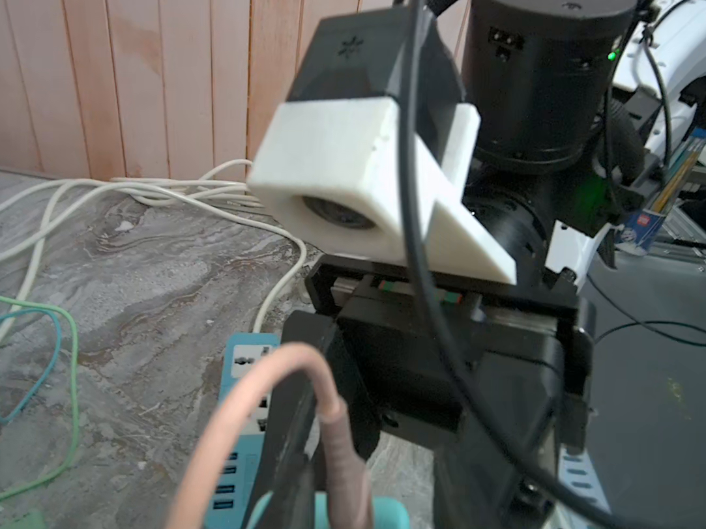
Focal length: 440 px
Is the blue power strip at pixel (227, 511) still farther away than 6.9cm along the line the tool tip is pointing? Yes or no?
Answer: Yes.
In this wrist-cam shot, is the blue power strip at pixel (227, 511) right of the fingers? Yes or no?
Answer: No.
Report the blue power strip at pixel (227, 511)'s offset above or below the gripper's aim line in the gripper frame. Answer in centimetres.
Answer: It's 20.5cm down.
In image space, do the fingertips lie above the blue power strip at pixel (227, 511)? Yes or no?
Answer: Yes.
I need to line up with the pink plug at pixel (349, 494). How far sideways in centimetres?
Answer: Should be 0.6cm left.
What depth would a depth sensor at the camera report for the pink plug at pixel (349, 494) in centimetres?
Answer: Roughly 9.7cm from the viewpoint.
